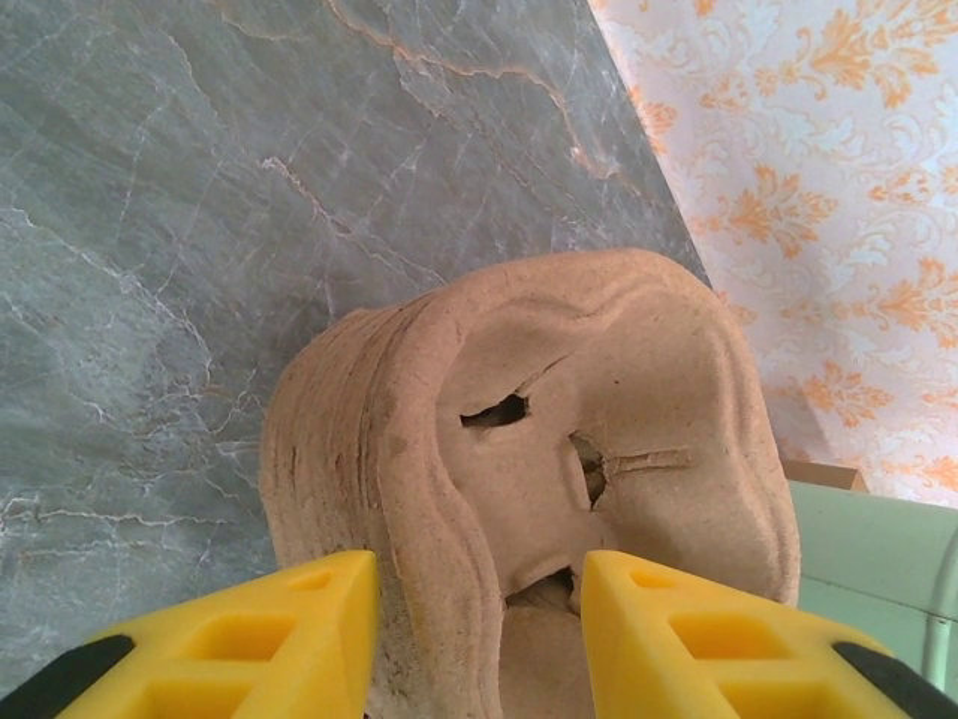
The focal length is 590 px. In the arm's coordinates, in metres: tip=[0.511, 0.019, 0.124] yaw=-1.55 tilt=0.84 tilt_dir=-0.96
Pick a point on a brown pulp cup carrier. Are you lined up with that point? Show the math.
Brown pulp cup carrier: at (554, 408)
Where the gripper would land, going straight down: (479, 578)
Gap right in the image ≈ 0.049 m
Gap up in the image ≈ 0.022 m
Image right, in the arm's axes = (cos(yaw), sin(yaw)) = (cos(-1.55), sin(-1.55)) = (0.021, -1.000)
Image up, in the arm's axes = (-sin(yaw), cos(yaw)) = (1.000, 0.021)
Move = gap right · image right + gap up · image up = 0.049 · (0.021, -1.000) + 0.022 · (1.000, 0.021) = (0.023, -0.049) m
Goal = tip + move = (0.511, 0.019) + (0.023, -0.049) = (0.534, -0.030) m
Length of the move = √(0.023² + (-0.049)²) = 0.054 m
Lined up (within 0.02 m)? 0.054 ≥ 0.02, so no
